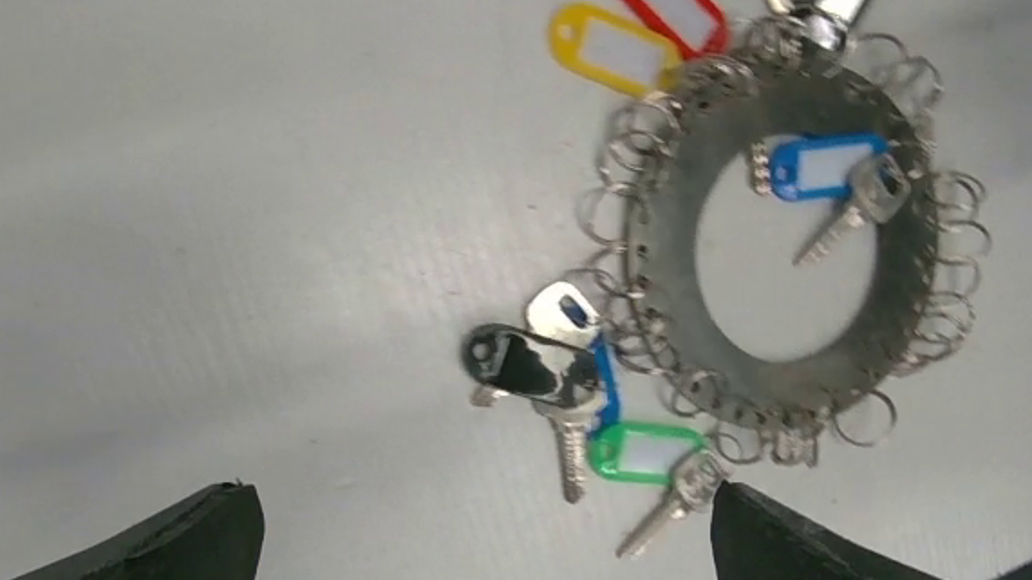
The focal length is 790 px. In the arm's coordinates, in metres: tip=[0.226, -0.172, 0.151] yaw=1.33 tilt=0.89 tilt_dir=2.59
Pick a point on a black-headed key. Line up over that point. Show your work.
Black-headed key: at (512, 360)
Spot straight below the gripper: (362, 442)
Offset right in the picture ≈ 0.051 m
Offset up in the picture ≈ 0.028 m
Picture right, in the arm's axes = (cos(yaw), sin(yaw)) = (cos(1.33), sin(1.33)) = (0.238, 0.971)
Picture up, in the arm's axes = (-sin(yaw), cos(yaw)) = (-0.971, 0.238)
Move = offset right · picture right + offset up · picture up = 0.051 · (0.238, 0.971) + 0.028 · (-0.971, 0.238) = (-0.015, 0.056) m
Goal = tip + move = (0.226, -0.172) + (-0.015, 0.056) = (0.211, -0.116) m
Distance to move = √((-0.015)² + 0.056²) = 0.058 m
Lined up to begin with (within 0.02 m)? 0.058 ≥ 0.02, so no
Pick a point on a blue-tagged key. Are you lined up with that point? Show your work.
Blue-tagged key: at (819, 165)
Spot straight below the gripper: (362, 442)
Offset right in the picture ≈ 0.170 m
Offset up in the picture ≈ 0.103 m
Picture right, in the arm's axes = (cos(yaw), sin(yaw)) = (cos(1.33), sin(1.33)) = (0.238, 0.971)
Picture up, in the arm's axes = (-sin(yaw), cos(yaw)) = (-0.971, 0.238)
Move = offset right · picture right + offset up · picture up = 0.170 · (0.238, 0.971) + 0.103 · (-0.971, 0.238) = (-0.060, 0.190) m
Goal = tip + move = (0.226, -0.172) + (-0.060, 0.190) = (0.166, 0.018) m
Distance to move = √((-0.060)² + 0.190²) = 0.199 m
Lined up (within 0.02 m)? 0.199 ≥ 0.02, so no
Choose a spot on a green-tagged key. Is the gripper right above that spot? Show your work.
Green-tagged key: at (644, 450)
Spot straight below the gripper: (362, 442)
Offset right in the picture ≈ 0.103 m
Offset up in the picture ≈ -0.006 m
Picture right, in the arm's axes = (cos(yaw), sin(yaw)) = (cos(1.33), sin(1.33)) = (0.238, 0.971)
Picture up, in the arm's axes = (-sin(yaw), cos(yaw)) = (-0.971, 0.238)
Move = offset right · picture right + offset up · picture up = 0.103 · (0.238, 0.971) + (-0.006) · (-0.971, 0.238) = (0.030, 0.099) m
Goal = tip + move = (0.226, -0.172) + (0.030, 0.099) = (0.256, -0.073) m
Distance to move = √(0.030² + 0.099²) = 0.103 m
Lined up (within 0.02 m)? 0.103 ≥ 0.02, so no
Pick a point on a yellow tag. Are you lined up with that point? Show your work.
Yellow tag: at (602, 44)
Spot straight below the gripper: (362, 442)
Offset right in the picture ≈ 0.081 m
Offset up in the picture ≈ 0.137 m
Picture right, in the arm's axes = (cos(yaw), sin(yaw)) = (cos(1.33), sin(1.33)) = (0.238, 0.971)
Picture up, in the arm's axes = (-sin(yaw), cos(yaw)) = (-0.971, 0.238)
Move = offset right · picture right + offset up · picture up = 0.081 · (0.238, 0.971) + 0.137 · (-0.971, 0.238) = (-0.114, 0.111) m
Goal = tip + move = (0.226, -0.172) + (-0.114, 0.111) = (0.112, -0.061) m
Distance to move = √((-0.114)² + 0.111²) = 0.159 m
Lined up (within 0.02 m)? 0.159 ≥ 0.02, so no
